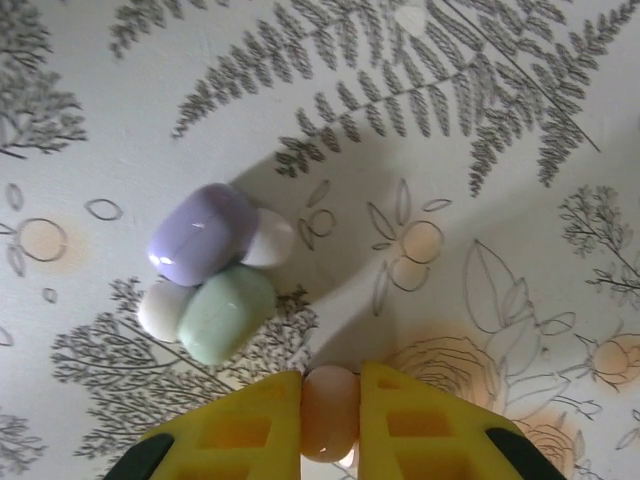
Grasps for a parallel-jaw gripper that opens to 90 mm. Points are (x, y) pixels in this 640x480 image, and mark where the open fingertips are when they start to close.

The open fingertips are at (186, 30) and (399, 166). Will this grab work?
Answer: No

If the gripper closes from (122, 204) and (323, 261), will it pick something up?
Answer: Yes

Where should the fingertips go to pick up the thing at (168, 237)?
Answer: [[100, 215], [319, 313]]

